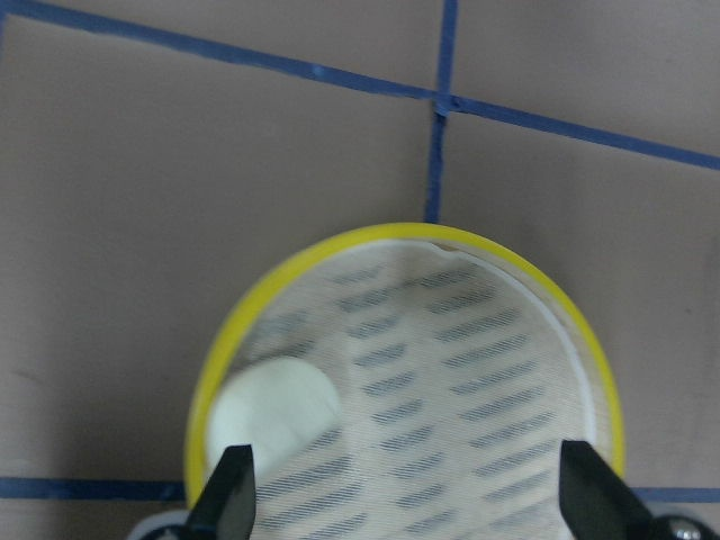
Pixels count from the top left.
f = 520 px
Let me know the depth of the spot at pixel 676,170. Roughly is fine. Tell me briefly. -> Around 36 centimetres.
Would you say the spot at pixel 236,363 sits under 19 centimetres away from the camera? (Y/N) -> N
The spot at pixel 676,170 is how far from the spot at pixel 170,305? Roughly is fine. Answer in a sentence. -> It comes to 34 centimetres.
What distance is the spot at pixel 339,299 from the camera at? Roughly is fine. Answer in a sentence. -> The depth is 28 centimetres.
